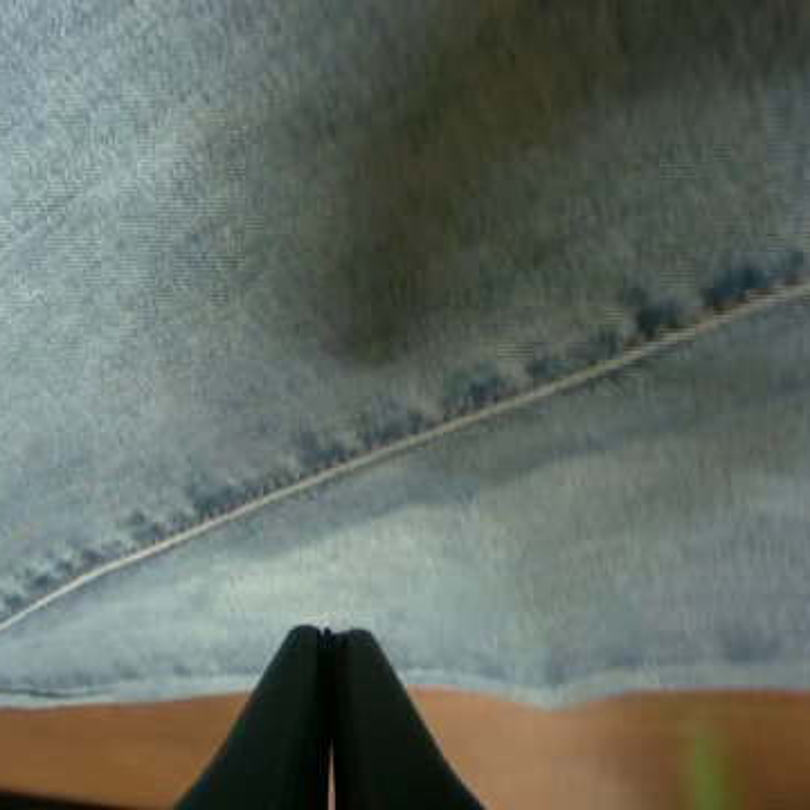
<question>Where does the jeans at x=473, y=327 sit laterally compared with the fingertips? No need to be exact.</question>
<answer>Right 2 cm</answer>
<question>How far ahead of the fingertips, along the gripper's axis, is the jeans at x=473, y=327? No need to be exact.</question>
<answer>4 cm</answer>
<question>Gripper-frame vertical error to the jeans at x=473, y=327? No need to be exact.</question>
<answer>Up 3 cm</answer>
